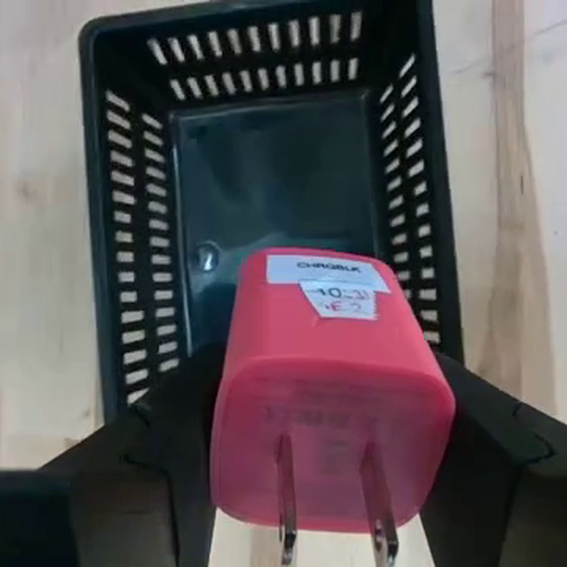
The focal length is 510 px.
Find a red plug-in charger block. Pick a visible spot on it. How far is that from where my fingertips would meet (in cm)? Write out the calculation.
Where the fingertips would meet: at (319, 368), depth ≈ 10.9 cm
Red plug-in charger block: at (333, 400), depth ≈ 7.1 cm
Forward = object depth − fingertip depth = 7.1 − 10.9 = -3.8 cm
Right of the fingertips ≈ -0.2 cm
Down from the fingertips ≈ -0.2 cm
Distance = √(forward² + right² + down²) = √((-3.8)² + (-0.2)² + (-0.2)²) = 3.8 cm
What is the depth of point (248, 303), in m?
0.09
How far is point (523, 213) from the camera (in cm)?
20.7
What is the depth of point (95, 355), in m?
0.22
